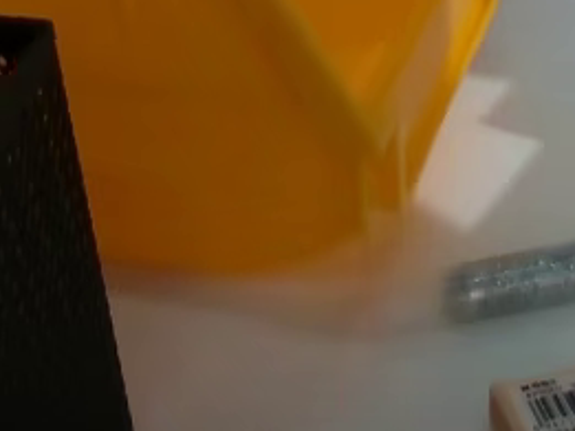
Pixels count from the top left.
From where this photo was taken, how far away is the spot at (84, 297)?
266 mm
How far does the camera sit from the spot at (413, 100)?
324 mm
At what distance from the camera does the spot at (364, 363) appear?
321 mm
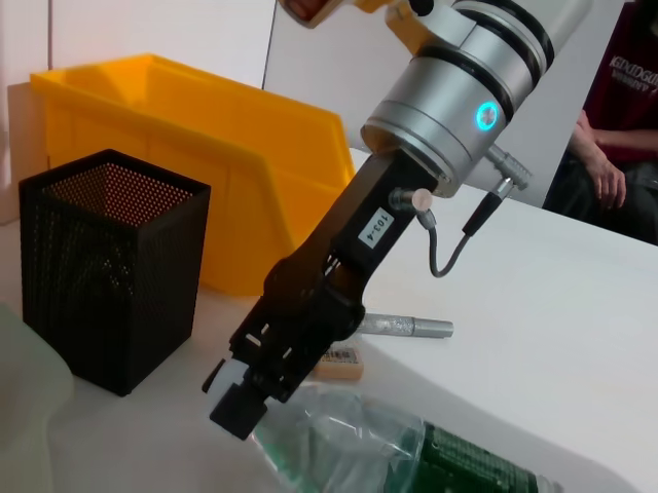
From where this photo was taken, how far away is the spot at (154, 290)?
343 mm
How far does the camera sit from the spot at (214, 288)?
468 mm
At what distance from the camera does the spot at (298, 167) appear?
535 mm
